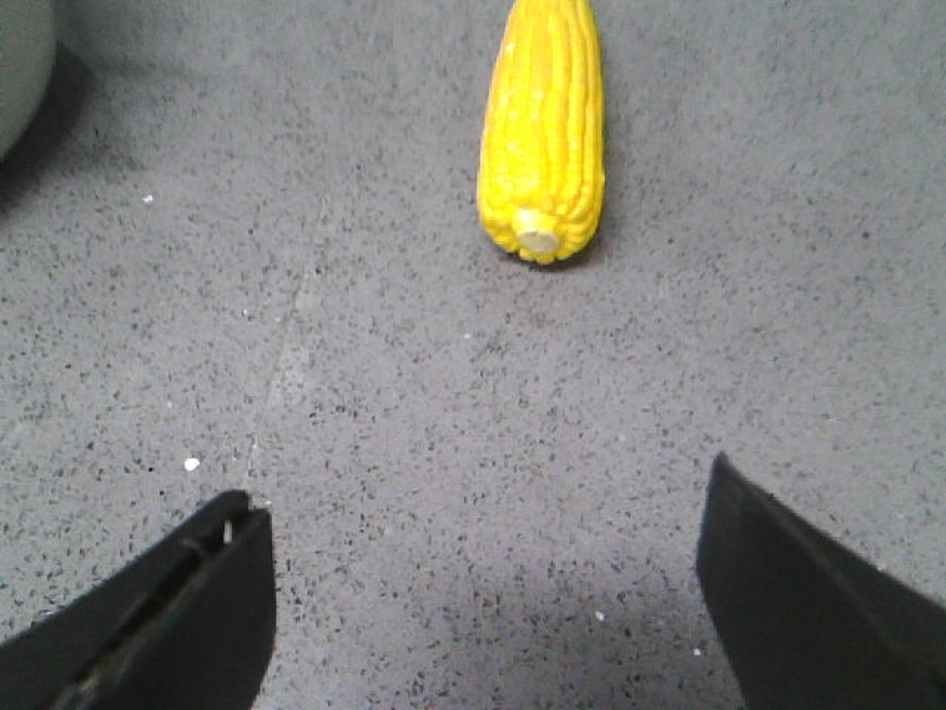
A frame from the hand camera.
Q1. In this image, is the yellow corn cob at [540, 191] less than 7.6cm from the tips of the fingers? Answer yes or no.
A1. No.

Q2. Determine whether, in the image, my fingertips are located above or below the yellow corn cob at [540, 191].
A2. Below.

